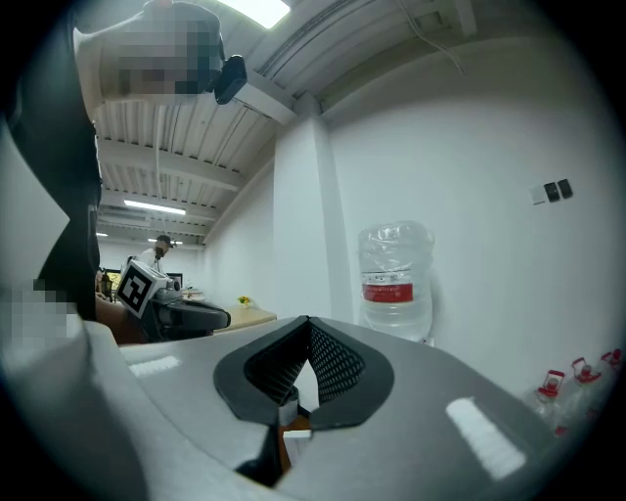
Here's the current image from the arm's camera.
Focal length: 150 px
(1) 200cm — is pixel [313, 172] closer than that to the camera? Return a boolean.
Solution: True
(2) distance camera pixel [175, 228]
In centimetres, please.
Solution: 370.8cm.
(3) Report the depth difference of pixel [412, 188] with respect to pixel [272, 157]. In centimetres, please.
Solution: -94.3cm.
